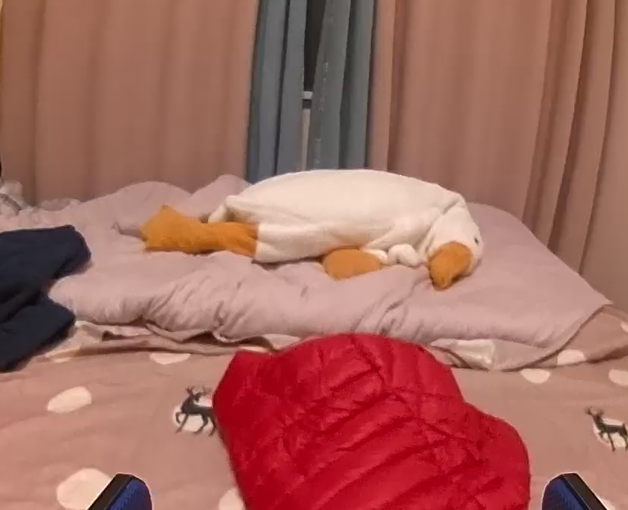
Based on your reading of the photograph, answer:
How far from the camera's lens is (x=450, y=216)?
1.043m

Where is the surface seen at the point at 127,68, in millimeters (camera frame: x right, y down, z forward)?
(-674, -699, 1514)

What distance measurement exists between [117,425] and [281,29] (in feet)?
4.368

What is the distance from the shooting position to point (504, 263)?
1.078 metres

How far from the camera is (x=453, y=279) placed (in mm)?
897

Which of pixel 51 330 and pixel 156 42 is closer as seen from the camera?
pixel 51 330

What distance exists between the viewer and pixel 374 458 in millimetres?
307

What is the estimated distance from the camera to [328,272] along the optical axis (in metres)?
0.925

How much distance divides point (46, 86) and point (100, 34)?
0.929ft

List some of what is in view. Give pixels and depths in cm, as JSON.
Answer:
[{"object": "plush goose", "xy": [353, 226], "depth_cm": 98.4}, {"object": "dark navy garment", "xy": [8, 294], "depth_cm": 78.1}, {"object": "folded red quilted jacket", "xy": [368, 468], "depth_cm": 30.3}, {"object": "lilac duvet", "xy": [277, 294], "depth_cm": 80.1}]

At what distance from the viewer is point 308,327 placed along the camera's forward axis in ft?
2.552

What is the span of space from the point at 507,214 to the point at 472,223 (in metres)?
0.527

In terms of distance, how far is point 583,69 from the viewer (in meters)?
1.463

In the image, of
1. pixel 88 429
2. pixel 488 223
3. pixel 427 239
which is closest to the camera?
pixel 88 429

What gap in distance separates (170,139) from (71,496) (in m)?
1.371

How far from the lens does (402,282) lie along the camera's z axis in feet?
2.945

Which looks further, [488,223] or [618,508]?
[488,223]

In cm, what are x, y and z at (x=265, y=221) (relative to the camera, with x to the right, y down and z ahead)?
(-10.3, -7.2, 98.4)
